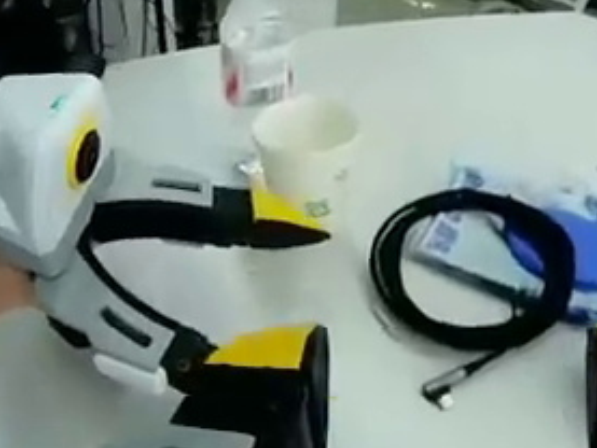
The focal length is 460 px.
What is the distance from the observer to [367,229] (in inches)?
13.46

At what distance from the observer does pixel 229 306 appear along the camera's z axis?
0.968 ft

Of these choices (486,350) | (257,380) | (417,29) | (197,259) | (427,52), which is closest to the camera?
(257,380)

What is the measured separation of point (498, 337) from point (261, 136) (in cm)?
19.0

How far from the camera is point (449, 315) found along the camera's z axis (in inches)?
10.69

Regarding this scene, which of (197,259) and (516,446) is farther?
(197,259)

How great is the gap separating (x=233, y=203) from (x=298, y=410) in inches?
6.84

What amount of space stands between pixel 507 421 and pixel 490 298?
0.296ft

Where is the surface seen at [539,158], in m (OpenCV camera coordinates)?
(0.234, -0.060, 0.396)

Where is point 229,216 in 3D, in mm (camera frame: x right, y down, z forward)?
(-37, -3, 241)

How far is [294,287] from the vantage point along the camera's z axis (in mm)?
304

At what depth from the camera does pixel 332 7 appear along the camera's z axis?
1.976m

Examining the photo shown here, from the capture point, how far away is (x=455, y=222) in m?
0.315

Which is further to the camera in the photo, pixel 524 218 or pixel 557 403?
pixel 524 218

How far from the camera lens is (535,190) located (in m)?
0.337

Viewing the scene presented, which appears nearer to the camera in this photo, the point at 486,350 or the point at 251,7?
the point at 486,350

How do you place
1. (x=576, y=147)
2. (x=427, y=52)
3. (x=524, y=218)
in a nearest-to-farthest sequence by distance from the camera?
(x=524, y=218), (x=576, y=147), (x=427, y=52)

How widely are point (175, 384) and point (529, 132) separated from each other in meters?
0.423

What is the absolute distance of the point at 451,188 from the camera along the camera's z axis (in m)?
0.336

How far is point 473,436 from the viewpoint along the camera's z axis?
21.1 cm

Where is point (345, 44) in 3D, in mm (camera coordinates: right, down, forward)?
(65, -273, 656)

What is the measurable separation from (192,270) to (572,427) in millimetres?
258

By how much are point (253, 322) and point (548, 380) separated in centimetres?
17.9
